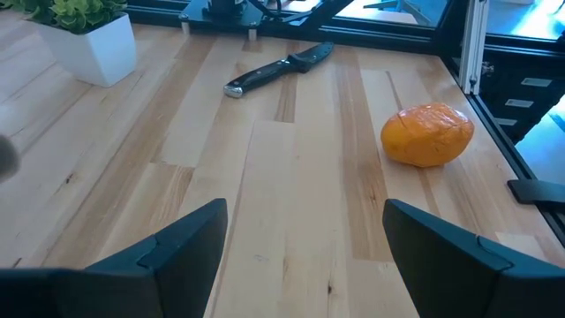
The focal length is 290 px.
Which horizontal direction in the camera image points from the larger orange fruit seen at (x=426, y=133) toward the black handle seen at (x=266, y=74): left or right?
left
If the photo is flipped horizontally, on which side of the black handle would the larger orange fruit seen at (x=426, y=133) appear: right or left?
left
Scanning this photo from bottom to top, which of the black handle or the larger orange fruit seen at (x=426, y=133) do you reach last?
the black handle
Which of the larger orange fruit seen at (x=426, y=133) or the black handle could the wrist camera touch with a shorter straight move?
the larger orange fruit
